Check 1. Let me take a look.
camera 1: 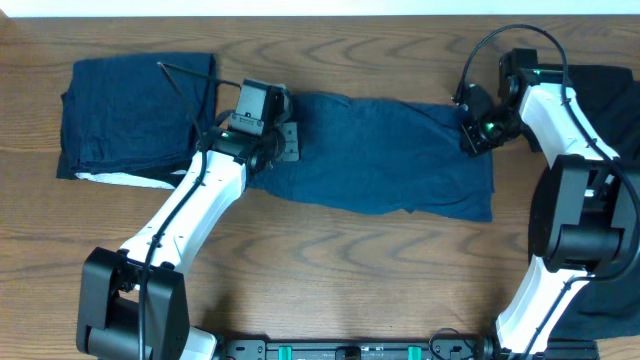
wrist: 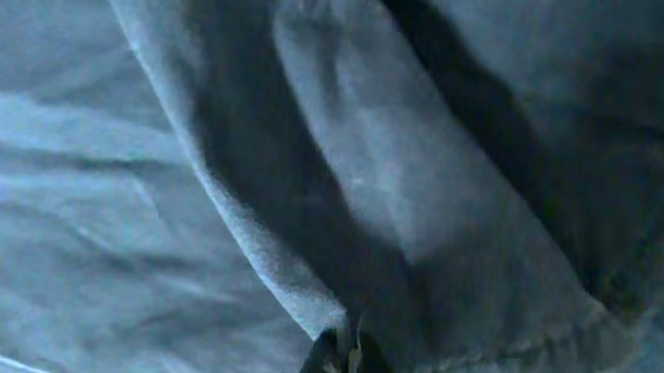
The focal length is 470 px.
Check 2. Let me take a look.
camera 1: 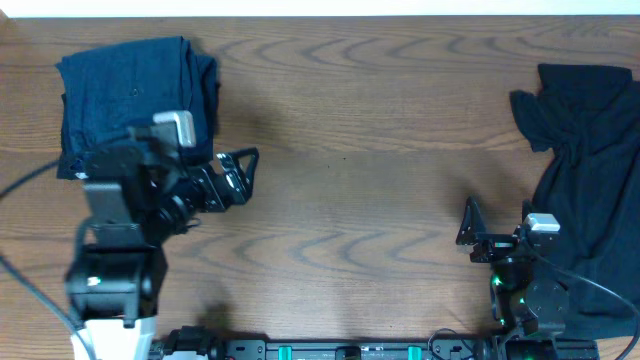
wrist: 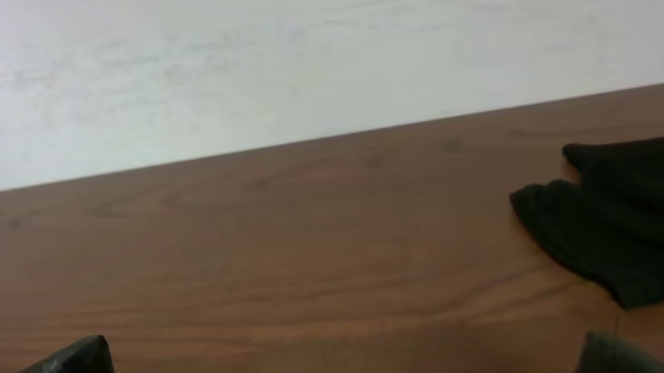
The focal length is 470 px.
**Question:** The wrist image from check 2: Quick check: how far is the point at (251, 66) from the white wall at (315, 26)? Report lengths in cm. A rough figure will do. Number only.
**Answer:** 9

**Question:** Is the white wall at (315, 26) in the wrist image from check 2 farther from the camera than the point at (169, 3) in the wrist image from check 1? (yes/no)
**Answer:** Yes

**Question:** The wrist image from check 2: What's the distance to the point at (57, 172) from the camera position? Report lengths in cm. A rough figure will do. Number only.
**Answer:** 66

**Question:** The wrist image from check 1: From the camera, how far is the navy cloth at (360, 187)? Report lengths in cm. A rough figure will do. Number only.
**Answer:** 11

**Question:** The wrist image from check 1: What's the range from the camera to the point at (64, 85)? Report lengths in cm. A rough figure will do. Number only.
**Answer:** 12

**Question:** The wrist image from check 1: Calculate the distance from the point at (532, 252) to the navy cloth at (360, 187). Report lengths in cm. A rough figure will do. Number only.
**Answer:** 4

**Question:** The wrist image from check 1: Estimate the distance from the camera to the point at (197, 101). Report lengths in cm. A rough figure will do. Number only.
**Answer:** 11

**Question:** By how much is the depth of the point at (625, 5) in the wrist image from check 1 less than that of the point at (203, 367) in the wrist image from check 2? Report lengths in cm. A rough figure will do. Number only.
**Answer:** 22

